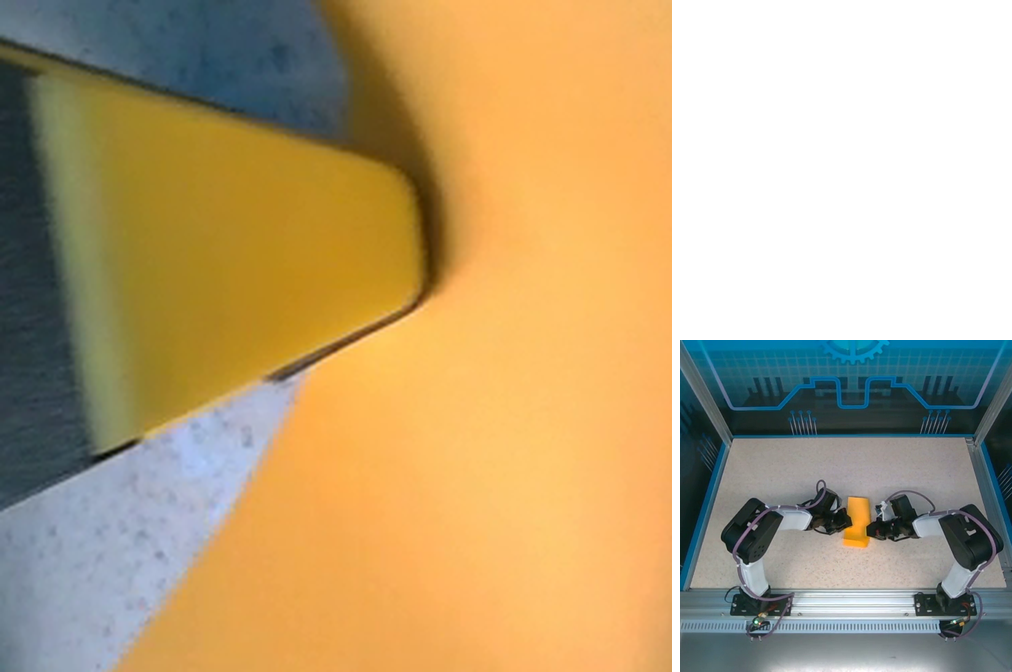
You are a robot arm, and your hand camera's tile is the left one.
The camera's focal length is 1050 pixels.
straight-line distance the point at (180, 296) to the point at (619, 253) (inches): 1.6
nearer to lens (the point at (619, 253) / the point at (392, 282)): point at (619, 253)
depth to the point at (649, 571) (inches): 3.7
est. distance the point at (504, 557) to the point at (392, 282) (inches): 1.3
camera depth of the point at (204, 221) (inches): 4.2
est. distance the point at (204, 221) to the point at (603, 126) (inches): 1.5
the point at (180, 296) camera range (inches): 4.1
